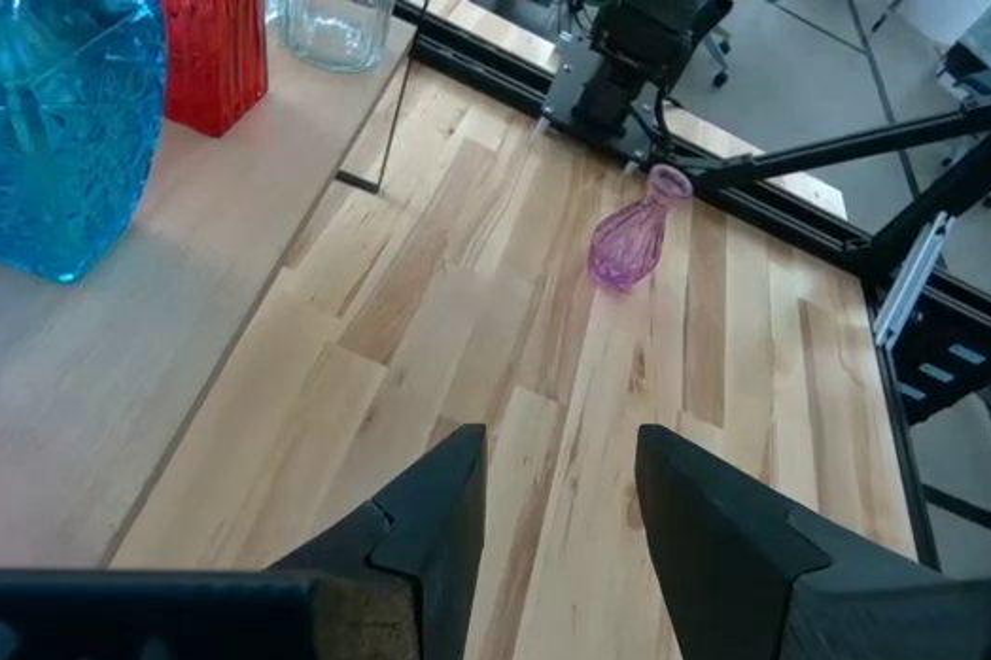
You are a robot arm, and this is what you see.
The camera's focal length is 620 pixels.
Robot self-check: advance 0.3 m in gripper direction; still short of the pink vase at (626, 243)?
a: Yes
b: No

a

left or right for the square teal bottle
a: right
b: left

b

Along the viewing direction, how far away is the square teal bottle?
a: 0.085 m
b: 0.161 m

b

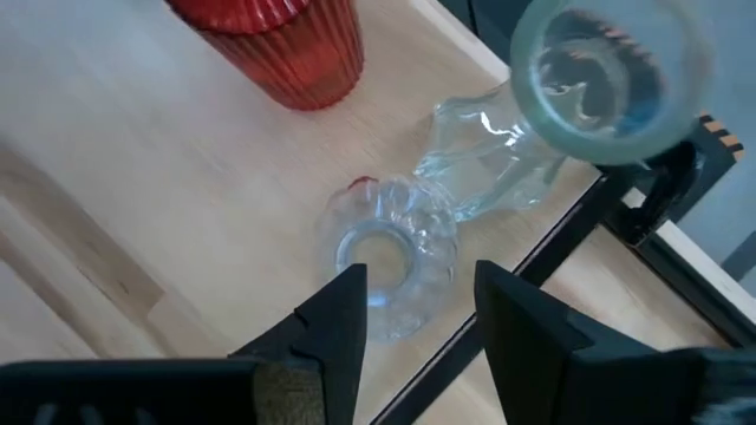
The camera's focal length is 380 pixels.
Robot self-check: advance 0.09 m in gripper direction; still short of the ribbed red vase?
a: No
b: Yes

a

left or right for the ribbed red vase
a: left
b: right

a

